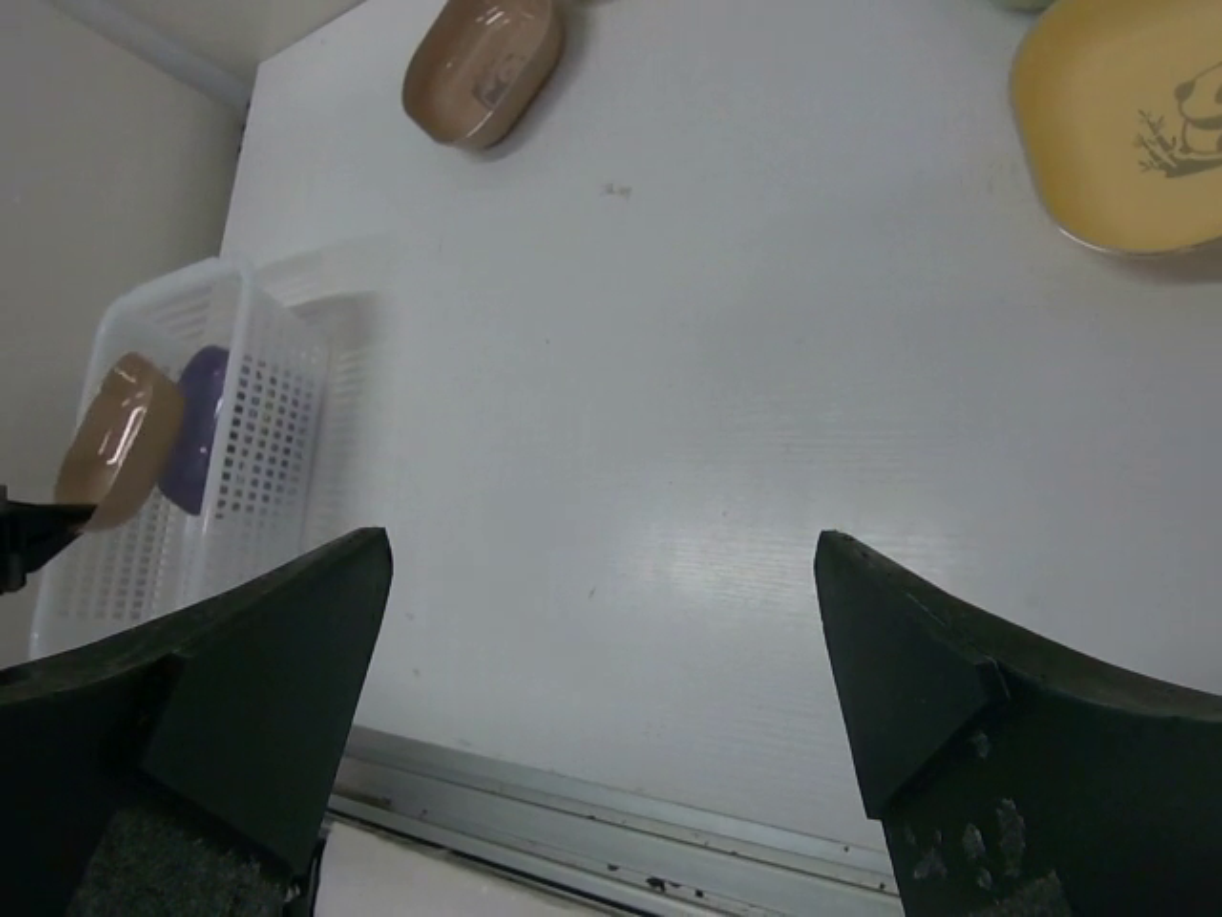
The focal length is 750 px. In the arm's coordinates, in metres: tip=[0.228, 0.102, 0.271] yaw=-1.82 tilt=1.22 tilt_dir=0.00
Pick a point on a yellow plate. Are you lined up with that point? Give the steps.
Yellow plate: pixel (1117, 77)
Going straight down, the gripper lands at: (926, 615)
Gap right in the picture ≈ 0.114 m
Gap up in the picture ≈ 0.245 m
Picture right, in the arm's axes = (cos(yaw), sin(yaw)) = (cos(-1.82), sin(-1.82)) = (-0.247, -0.969)
Picture up, in the arm's axes = (-sin(yaw), cos(yaw)) = (0.969, -0.247)
Move = gap right × picture right + gap up × picture up = 0.114 × (-0.247, -0.969) + 0.245 × (0.969, -0.247) = (0.209, -0.171) m
Goal = tip + move = (0.228, 0.102) + (0.209, -0.171) = (0.437, -0.069) m
Distance to move = √(0.209² + (-0.171)²) = 0.270 m
Lined up (within 0.02 m)? 0.270 ≥ 0.02, so no
